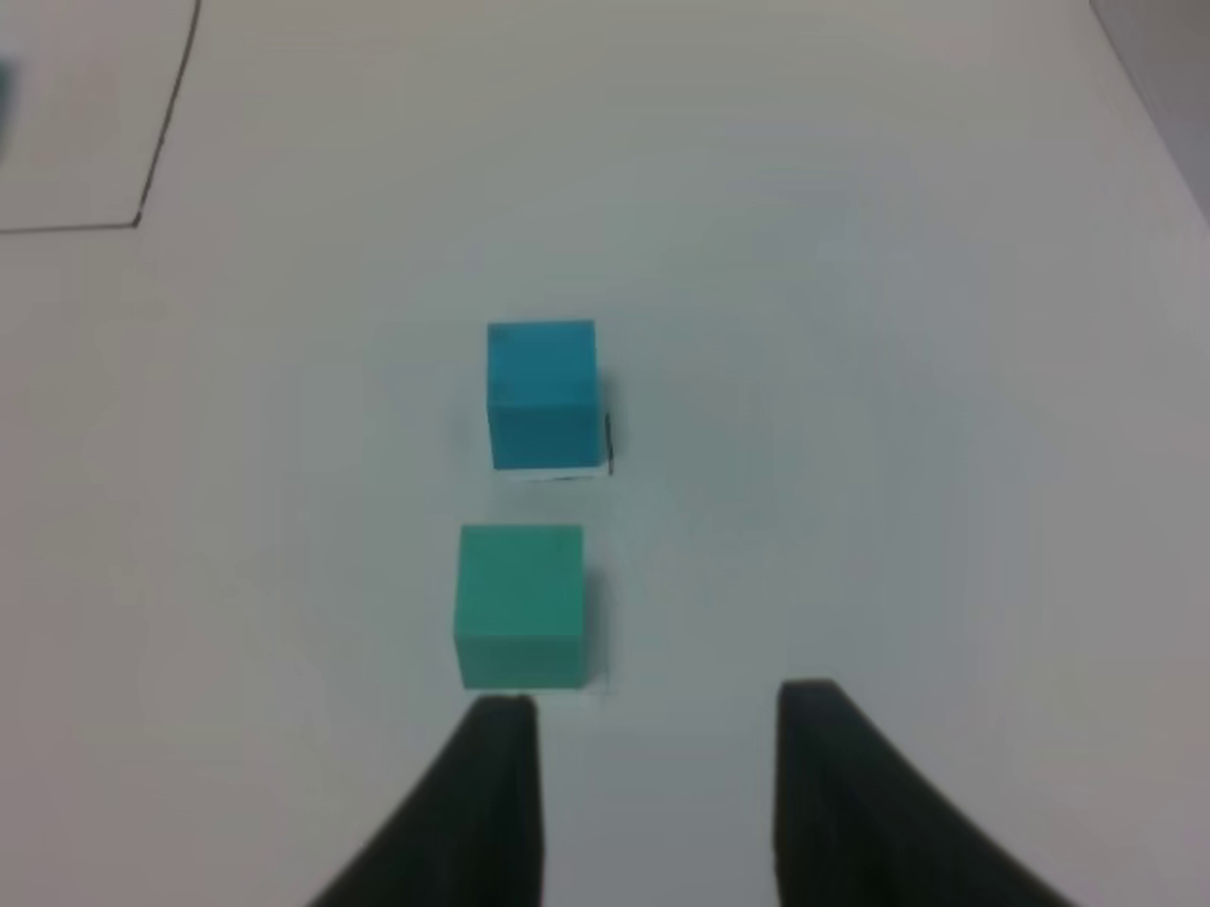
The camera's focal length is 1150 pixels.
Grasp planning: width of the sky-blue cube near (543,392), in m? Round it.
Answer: I'd put it at 0.04 meters.
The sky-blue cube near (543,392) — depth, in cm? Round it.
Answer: Its depth is about 41 centimeters.
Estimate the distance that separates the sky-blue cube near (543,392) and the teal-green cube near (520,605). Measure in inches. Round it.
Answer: Roughly 3 inches.
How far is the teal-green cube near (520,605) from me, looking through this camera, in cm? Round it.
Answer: That's 36 centimeters.
